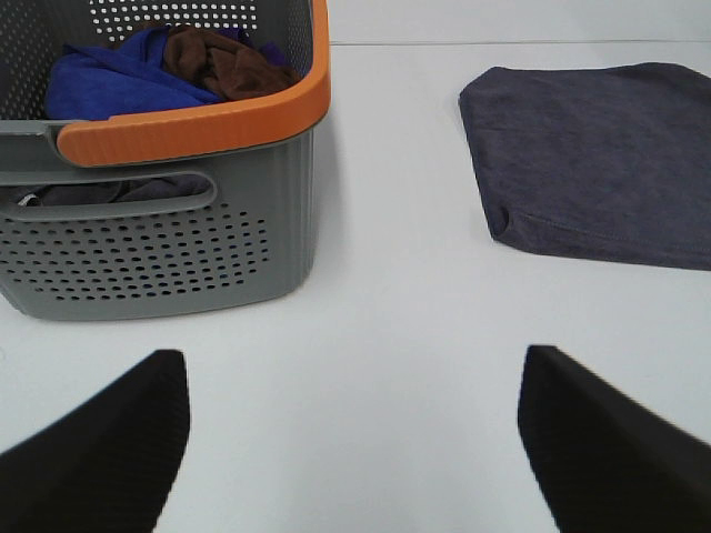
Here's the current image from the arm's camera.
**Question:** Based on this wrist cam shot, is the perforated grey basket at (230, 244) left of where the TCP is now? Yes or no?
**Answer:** yes

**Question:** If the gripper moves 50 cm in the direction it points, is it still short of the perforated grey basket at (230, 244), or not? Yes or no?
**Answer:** no

